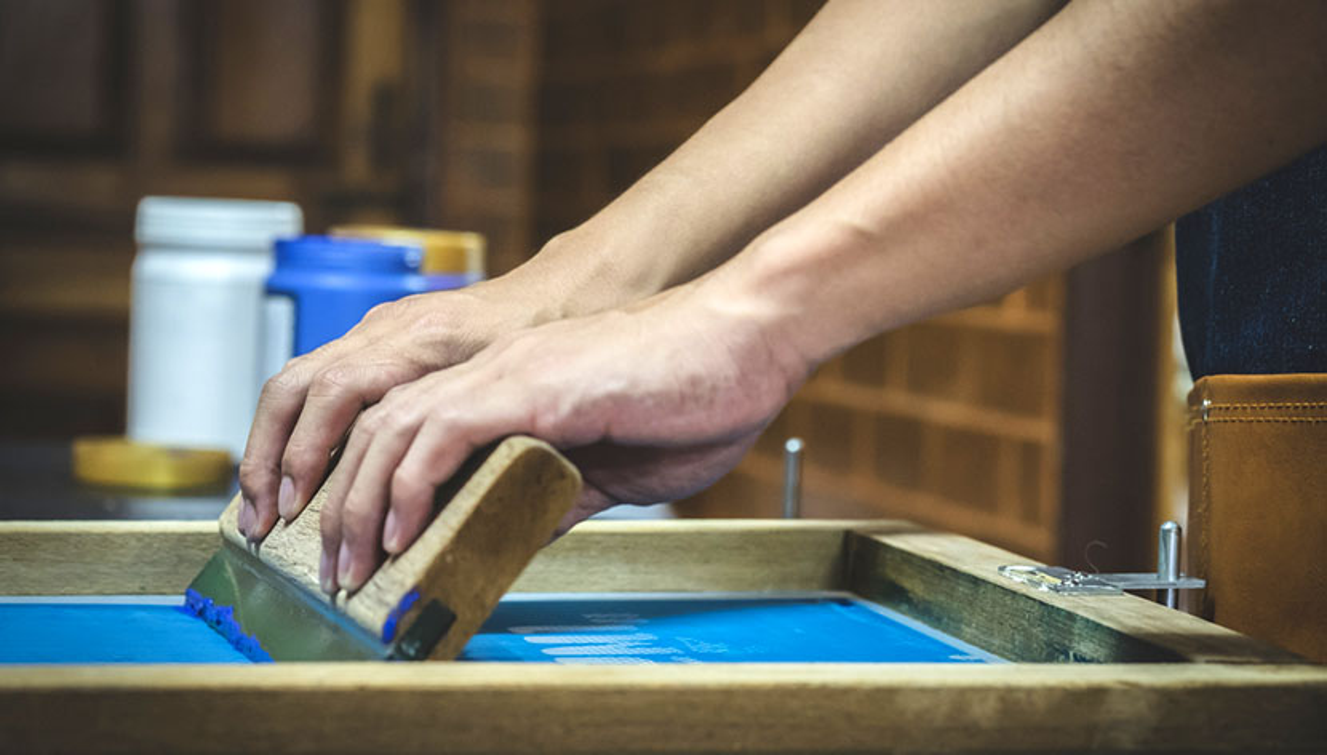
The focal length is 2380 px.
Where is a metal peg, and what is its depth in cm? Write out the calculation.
Location: (1167, 562)
Opposite edges: (1167, 607), (1169, 522)
Apparent span = sqrt((1169 - 1167)^2 + (607 - 522)^2) = 85 px
True span ≈ 3.4 cm
Distance from the camera = focal length * true span / apparent span = 2380 * 3.4 / 85 = 95.2 cm
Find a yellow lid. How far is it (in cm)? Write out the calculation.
Location: (147, 464)
Opposite edges: (74, 459), (229, 471)
Apparent span = sqrt((229 - 74)^2 + (471 - 459)^2) = 155 px
True span ≈ 9.8 cm
Distance from the camera = focal length * true span / apparent span = 2380 * 9.8 / 155 = 150.5 cm
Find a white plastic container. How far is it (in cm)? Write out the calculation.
Location: (199, 319)
Opposite edges: (183, 443), (215, 200)
Apparent span = sqrt((215 - 183)^2 + (443 - 200)^2) = 245 px
True span ≈ 15.7 cm
Distance from the camera = focal length * true span / apparent span = 2380 * 15.7 / 245 = 152.5 cm
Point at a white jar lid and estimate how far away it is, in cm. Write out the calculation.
Location: (215, 221)
Opposite edges: (136, 221), (302, 221)
Apparent span = 302 - 136 = 166 px
True span ≈ 10.7 cm
Distance from the camera = focal length * true span / apparent span = 2380 * 10.7 / 166 = 153.4 cm
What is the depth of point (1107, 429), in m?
2.075
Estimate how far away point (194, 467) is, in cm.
148.3
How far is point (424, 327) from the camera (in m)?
0.976
